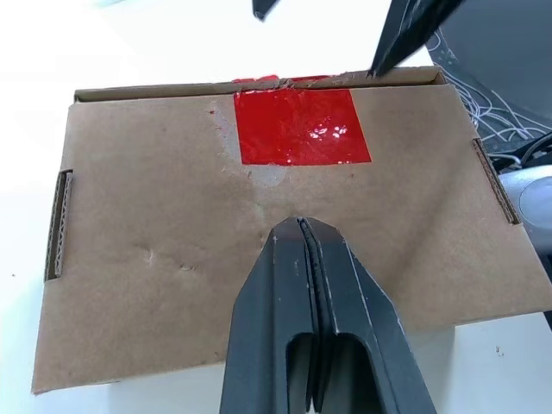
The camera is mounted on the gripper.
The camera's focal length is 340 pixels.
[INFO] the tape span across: 42 millimeters
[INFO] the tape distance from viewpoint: 115 millimeters
